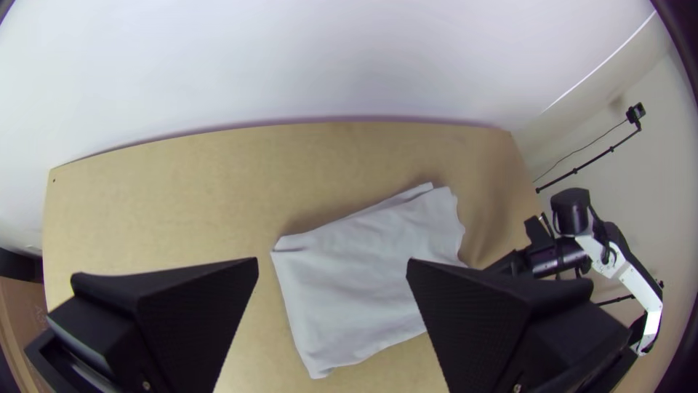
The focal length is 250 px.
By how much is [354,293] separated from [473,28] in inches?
17.79

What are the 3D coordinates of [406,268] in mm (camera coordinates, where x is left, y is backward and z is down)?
(-115, -377, 108)

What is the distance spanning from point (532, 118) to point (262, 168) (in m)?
1.011

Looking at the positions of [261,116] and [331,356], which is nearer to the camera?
[331,356]

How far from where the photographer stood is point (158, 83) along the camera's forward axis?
0.796ft

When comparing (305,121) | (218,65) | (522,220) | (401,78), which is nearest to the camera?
(218,65)

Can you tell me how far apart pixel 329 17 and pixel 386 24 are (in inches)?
3.18

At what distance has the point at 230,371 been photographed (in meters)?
0.257

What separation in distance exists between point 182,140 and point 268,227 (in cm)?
20.1

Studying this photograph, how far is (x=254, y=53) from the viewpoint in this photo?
0.265 metres

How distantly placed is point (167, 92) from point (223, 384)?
0.403 metres

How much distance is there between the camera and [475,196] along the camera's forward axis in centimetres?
49.4

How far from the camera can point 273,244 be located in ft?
1.112

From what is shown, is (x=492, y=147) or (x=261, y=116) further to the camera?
(x=492, y=147)

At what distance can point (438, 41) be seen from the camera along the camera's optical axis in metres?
0.310

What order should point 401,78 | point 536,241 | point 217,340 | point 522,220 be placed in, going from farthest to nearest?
point 522,220, point 401,78, point 536,241, point 217,340

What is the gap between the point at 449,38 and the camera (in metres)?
0.306

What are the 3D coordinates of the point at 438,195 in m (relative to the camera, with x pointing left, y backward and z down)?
(-0.200, -0.448, -0.008)

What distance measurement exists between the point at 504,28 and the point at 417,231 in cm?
40.2

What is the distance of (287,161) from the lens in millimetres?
388

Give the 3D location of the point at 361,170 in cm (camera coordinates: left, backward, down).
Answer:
(-4.8, -42.3, -4.9)

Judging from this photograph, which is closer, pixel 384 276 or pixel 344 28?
pixel 344 28

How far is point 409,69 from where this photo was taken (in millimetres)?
371
